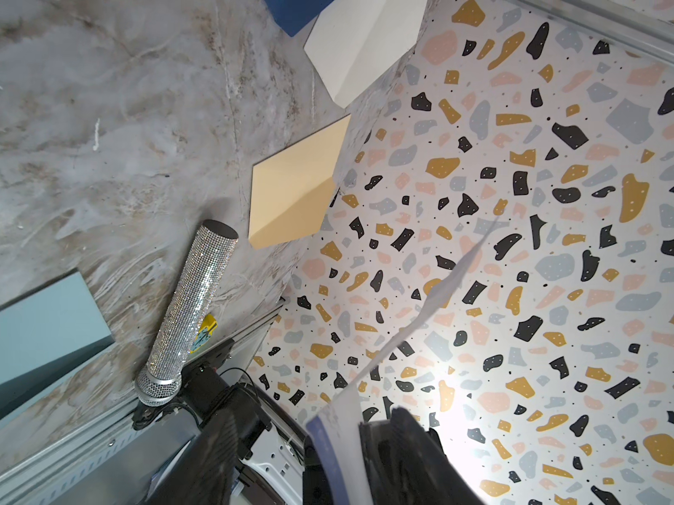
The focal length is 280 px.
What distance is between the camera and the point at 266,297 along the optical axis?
59.0 centimetres

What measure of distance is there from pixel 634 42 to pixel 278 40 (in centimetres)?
58.8

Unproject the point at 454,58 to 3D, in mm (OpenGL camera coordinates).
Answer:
(220, 344, -572)

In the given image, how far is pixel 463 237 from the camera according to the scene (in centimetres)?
61.7

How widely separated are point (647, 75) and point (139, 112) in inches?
28.67

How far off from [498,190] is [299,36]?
0.49 m

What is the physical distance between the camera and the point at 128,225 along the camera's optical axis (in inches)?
8.08

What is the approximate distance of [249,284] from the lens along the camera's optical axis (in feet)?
1.54

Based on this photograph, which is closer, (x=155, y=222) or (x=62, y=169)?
(x=62, y=169)

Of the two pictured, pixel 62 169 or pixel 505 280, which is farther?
pixel 505 280

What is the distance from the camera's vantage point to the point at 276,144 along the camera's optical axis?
0.32 metres

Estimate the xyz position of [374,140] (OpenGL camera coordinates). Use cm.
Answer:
(7.7, 22.5, -63.0)

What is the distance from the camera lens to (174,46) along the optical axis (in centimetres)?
16.8

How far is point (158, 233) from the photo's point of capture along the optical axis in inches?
9.25

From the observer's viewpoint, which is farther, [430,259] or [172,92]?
[430,259]

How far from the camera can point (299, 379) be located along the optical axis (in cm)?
77.3

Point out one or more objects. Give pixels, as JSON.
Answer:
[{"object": "letter paper", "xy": [334, 432]}]

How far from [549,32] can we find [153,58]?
647 millimetres
